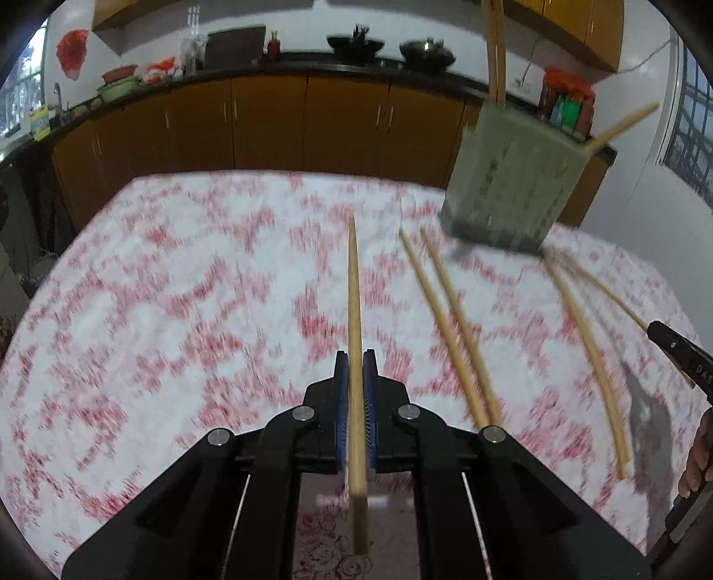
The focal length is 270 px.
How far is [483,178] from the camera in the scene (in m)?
0.22

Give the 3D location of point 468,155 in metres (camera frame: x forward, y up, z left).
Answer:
(0.224, 0.127, -0.107)

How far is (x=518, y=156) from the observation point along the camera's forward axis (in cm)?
19.9

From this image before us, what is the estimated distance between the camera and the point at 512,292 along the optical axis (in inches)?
9.11

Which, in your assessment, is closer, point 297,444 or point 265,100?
point 297,444

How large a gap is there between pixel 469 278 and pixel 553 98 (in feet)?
6.88

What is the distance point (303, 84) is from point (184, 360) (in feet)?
4.31

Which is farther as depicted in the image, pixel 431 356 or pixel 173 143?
pixel 173 143

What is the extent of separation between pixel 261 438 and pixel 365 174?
4.768ft

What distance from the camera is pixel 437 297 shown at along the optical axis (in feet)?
0.70

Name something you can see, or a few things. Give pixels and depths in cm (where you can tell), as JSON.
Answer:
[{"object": "wooden chopstick", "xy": [355, 289]}, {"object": "grey-green perforated holder", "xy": [513, 183], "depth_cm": 22.1}, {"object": "dark counter", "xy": [269, 68], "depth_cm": 92.0}]

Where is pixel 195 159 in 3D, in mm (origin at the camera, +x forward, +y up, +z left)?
(1234, 729, 898)

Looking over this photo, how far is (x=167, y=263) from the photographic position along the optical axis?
20.0 cm

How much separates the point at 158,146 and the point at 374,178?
129.4 cm

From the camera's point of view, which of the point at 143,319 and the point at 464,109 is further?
the point at 464,109

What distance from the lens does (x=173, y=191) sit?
284mm

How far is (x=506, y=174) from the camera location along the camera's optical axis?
21.5 centimetres

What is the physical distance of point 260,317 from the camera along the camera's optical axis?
0.18m
